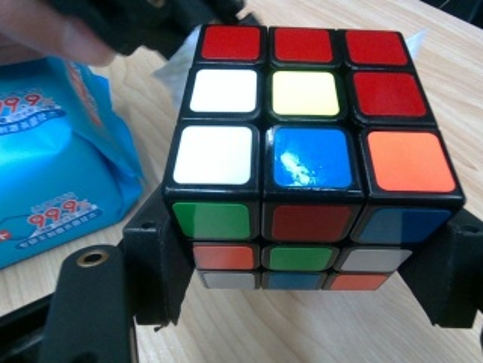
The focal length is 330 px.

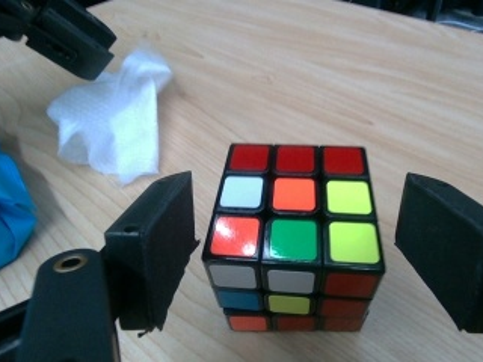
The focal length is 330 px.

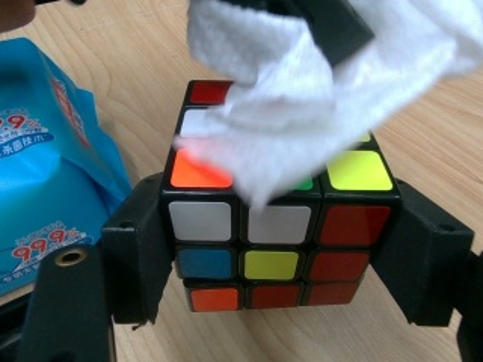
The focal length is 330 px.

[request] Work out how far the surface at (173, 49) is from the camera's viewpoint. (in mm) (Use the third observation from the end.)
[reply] 104 millimeters.
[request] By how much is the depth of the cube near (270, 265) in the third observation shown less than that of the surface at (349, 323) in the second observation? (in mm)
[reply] 44 millimeters.
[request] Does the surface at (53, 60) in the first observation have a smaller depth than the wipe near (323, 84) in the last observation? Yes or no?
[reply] No.
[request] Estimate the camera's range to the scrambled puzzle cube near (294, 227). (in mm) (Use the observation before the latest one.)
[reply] 87 millimeters.
